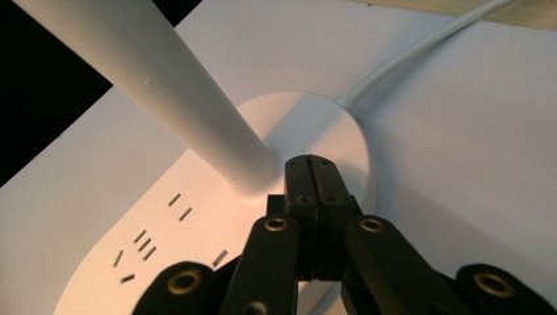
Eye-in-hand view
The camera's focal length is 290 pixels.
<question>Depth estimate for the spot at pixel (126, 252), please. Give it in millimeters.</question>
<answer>140 millimeters or so.</answer>
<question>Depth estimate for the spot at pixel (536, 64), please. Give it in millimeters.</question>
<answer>137 millimeters or so.</answer>
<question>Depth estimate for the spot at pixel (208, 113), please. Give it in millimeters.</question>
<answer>90 millimeters or so.</answer>
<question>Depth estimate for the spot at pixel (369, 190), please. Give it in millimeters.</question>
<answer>112 millimeters or so.</answer>
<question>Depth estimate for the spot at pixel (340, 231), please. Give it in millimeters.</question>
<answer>76 millimeters or so.</answer>
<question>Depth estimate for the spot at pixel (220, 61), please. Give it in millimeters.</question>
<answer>251 millimeters or so.</answer>
